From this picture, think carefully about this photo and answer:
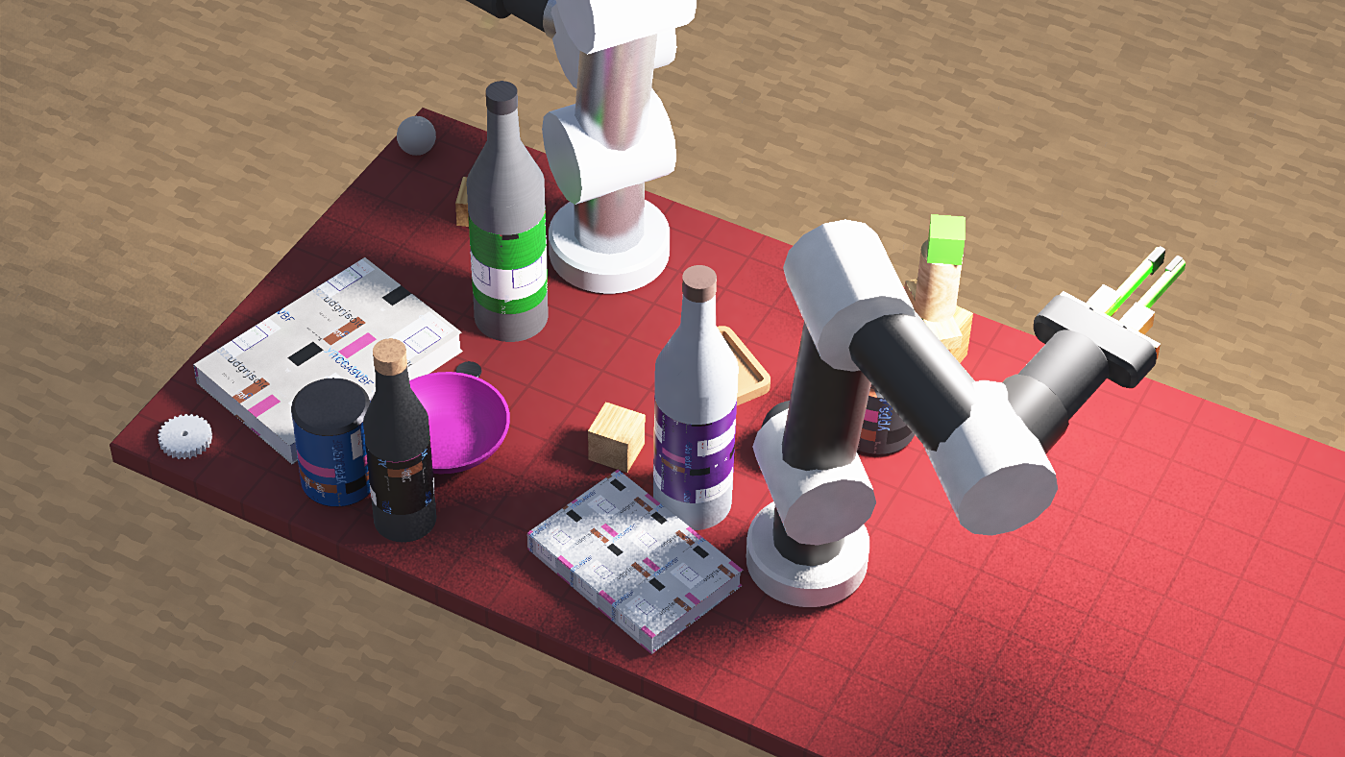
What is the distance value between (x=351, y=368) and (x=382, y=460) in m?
0.222

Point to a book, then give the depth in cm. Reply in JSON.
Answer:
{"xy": [322, 349], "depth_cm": 255.2}

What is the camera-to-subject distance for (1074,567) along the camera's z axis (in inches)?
94.87

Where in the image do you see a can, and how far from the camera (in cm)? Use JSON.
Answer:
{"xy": [331, 441], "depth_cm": 237.4}

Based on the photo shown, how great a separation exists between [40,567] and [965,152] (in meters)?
1.605

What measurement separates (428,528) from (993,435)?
2.012 ft

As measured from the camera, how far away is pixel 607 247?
263.6 cm

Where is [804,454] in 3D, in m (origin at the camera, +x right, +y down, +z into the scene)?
(0.117, 0.068, 2.258)

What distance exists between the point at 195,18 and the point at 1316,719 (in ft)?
8.621

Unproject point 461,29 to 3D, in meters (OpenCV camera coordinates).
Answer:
(-0.357, -0.591, 4.318)

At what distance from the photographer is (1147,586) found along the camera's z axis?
7.858 ft

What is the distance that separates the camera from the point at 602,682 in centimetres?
338.2

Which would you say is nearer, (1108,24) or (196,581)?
(196,581)

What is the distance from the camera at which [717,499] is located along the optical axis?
2.411m

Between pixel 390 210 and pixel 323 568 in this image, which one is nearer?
pixel 390 210

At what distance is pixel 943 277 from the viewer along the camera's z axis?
2.477 metres

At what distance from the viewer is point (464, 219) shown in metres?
2.712

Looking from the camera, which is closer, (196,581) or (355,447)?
(355,447)

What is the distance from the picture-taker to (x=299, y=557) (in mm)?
3521
